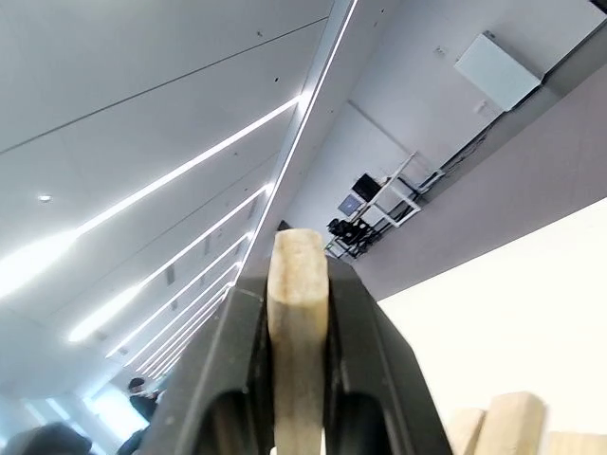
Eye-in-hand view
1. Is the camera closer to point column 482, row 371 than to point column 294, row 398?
no
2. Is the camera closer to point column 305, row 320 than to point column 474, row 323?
yes
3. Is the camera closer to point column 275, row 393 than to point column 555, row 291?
yes
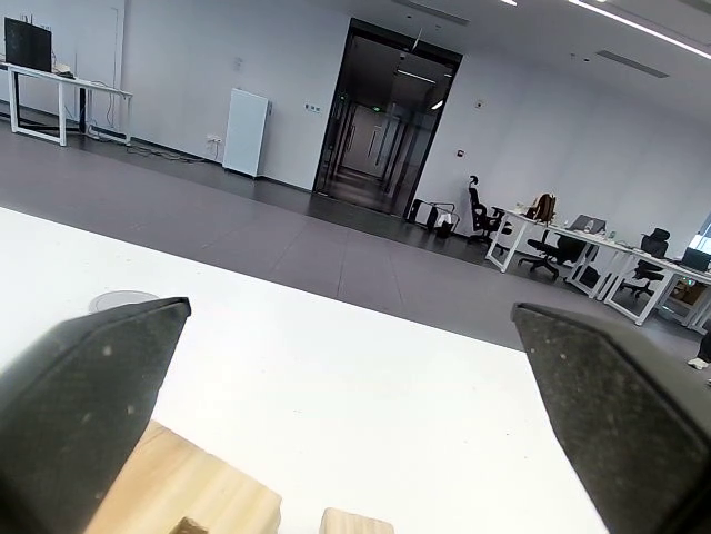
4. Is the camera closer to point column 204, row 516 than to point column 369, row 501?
yes
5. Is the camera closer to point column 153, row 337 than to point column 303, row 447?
yes
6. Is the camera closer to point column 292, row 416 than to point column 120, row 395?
no
